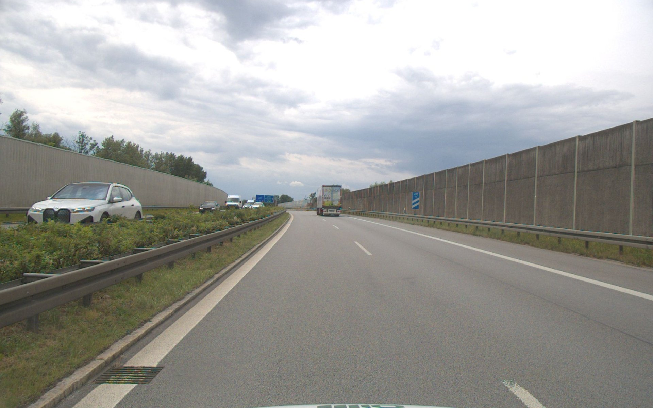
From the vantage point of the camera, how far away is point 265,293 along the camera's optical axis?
944 centimetres

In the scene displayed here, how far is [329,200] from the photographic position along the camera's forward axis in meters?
72.9

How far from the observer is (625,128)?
62.8 ft

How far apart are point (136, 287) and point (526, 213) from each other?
75.4ft

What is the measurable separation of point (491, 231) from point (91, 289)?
23.8 meters

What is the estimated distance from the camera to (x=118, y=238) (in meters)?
8.82

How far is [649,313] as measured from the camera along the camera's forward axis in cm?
781

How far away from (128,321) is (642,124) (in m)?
17.6

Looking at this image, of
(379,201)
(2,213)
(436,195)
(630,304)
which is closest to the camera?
(630,304)

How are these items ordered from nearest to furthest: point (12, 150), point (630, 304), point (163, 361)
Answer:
point (163, 361)
point (630, 304)
point (12, 150)

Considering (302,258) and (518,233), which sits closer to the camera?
(302,258)

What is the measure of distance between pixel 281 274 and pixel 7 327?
306 inches

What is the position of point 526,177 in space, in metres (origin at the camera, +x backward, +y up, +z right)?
(-27.84, 1.13, 9.86)

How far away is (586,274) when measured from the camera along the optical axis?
12.1 meters

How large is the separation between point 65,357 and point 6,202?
30.6 m

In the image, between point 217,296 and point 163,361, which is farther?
point 217,296

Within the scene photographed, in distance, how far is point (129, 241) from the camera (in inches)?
346

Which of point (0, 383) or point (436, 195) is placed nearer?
point (0, 383)

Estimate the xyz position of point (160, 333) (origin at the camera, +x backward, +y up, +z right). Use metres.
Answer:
(-6.50, -1.49, -2.03)

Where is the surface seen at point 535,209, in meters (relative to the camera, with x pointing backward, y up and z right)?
(-26.46, -0.41, 9.84)

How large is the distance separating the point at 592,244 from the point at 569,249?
2.44 feet

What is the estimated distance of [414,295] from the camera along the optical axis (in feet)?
30.4

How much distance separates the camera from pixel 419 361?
5307 millimetres
